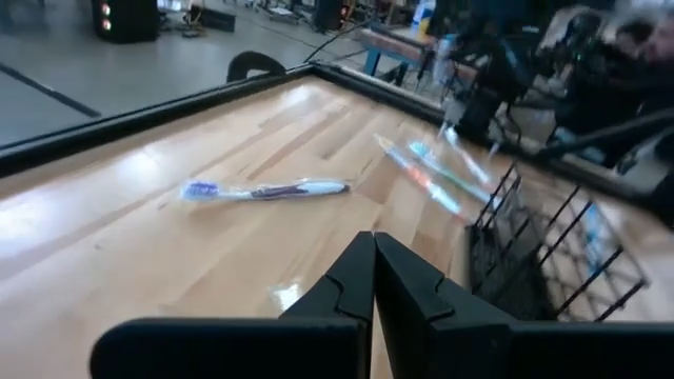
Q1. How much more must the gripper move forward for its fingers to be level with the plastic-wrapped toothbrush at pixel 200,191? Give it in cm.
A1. Roughly 19.3 centimeters

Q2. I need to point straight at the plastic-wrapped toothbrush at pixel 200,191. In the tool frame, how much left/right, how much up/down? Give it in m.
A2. 0.136 meters left, 0.049 meters down

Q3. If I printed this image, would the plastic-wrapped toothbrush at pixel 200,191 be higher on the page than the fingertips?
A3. Yes

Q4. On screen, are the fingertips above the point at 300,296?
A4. Yes

